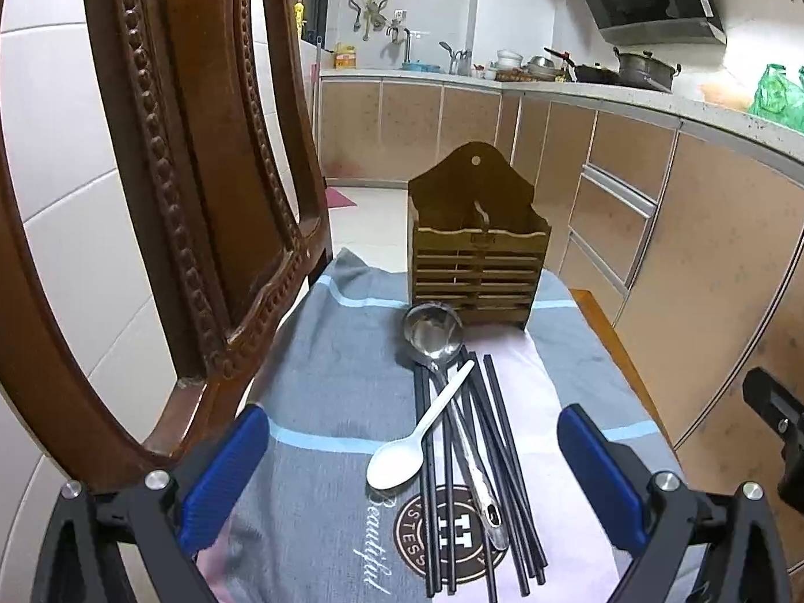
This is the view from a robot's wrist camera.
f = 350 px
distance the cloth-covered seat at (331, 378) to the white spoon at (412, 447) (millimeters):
113
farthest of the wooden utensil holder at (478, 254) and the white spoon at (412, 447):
wooden utensil holder
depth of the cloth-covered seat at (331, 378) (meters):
0.339
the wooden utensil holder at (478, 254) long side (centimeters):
20.6
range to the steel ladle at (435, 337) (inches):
14.1
